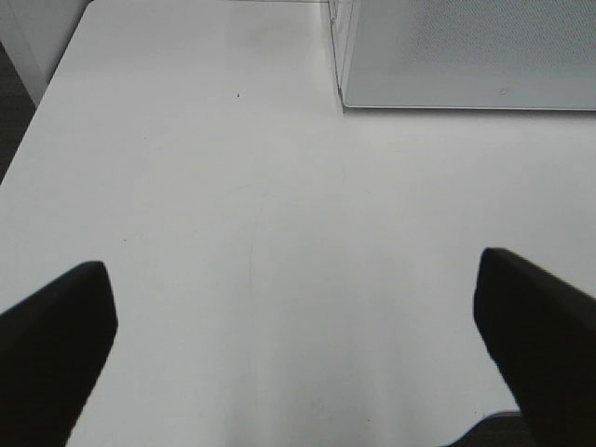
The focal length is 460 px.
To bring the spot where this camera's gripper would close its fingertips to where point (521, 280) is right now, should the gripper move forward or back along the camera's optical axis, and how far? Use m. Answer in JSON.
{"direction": "back", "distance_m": 0.019}

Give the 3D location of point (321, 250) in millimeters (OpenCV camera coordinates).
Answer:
(24, 44, 422)

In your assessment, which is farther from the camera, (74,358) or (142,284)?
(142,284)

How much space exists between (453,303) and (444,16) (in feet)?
0.870

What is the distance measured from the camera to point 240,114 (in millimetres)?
534

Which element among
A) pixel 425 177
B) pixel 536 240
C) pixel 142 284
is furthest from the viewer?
pixel 425 177

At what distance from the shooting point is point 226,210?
446mm

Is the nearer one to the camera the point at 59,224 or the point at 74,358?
the point at 74,358

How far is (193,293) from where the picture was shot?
391 mm

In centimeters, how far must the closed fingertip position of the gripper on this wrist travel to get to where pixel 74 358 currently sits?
5.2

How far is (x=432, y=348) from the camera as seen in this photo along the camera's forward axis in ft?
1.212

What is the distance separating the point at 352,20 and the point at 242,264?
10.16 inches

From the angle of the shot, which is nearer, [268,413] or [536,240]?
[268,413]

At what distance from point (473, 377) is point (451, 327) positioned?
0.135 ft

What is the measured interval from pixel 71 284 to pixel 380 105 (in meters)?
0.464

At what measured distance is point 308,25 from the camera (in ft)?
2.146

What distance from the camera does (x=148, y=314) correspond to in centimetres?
37.8

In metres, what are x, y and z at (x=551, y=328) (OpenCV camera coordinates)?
(0.051, 0.025, 0.092)

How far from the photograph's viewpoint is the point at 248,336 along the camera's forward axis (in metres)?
0.370

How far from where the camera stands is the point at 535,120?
54.4cm

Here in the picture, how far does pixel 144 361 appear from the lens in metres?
0.355

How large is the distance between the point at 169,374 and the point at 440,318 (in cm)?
22.1

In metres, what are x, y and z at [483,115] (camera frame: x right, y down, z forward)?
(0.221, -0.103, 0.545)

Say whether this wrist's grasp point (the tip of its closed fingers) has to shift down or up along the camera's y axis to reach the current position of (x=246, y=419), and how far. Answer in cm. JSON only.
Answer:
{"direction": "down", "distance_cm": 12.3}

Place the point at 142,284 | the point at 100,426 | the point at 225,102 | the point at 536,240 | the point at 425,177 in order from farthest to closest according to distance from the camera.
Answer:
the point at 225,102, the point at 425,177, the point at 536,240, the point at 142,284, the point at 100,426

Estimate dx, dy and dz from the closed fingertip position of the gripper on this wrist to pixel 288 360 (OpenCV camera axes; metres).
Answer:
(-0.006, 0.091, 0.238)

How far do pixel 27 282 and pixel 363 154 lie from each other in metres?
0.342
